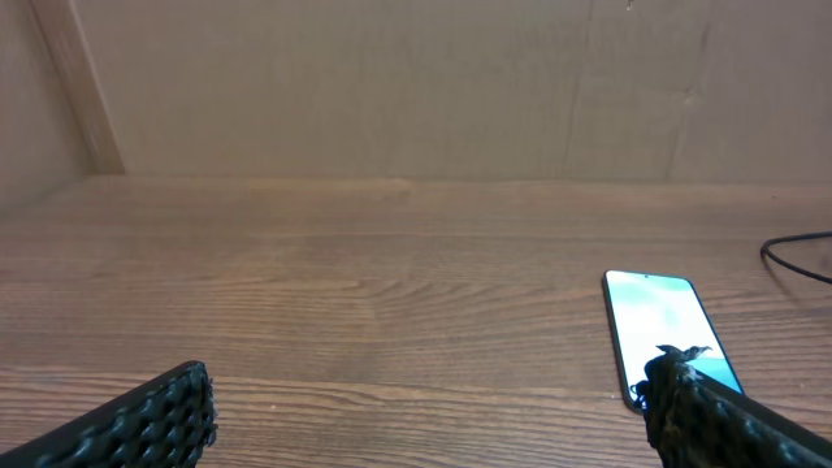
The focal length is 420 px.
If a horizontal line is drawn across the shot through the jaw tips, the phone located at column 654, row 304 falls above it.
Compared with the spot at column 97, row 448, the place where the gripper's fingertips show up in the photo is higher.
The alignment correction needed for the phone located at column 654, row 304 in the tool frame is 20.2 centimetres right and 13.9 centimetres down.
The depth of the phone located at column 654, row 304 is 35.8 centimetres.
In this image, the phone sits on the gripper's right.
